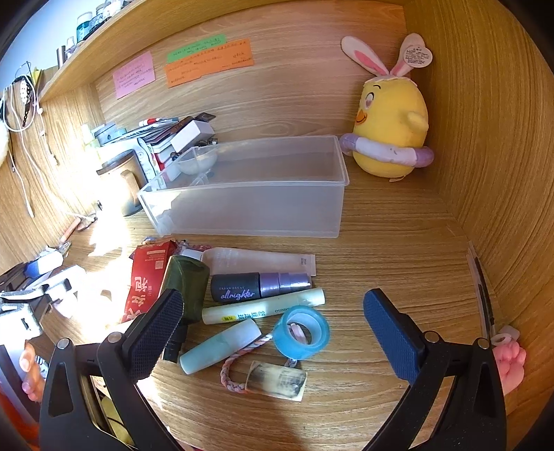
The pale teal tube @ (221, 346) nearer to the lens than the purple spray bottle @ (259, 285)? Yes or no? Yes.
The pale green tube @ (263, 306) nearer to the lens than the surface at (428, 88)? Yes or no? Yes.
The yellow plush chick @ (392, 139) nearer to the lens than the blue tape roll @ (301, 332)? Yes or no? No.
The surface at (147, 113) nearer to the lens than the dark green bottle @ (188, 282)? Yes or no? No.
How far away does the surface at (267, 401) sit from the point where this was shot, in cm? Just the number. 11.6
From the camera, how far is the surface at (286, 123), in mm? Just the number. 418
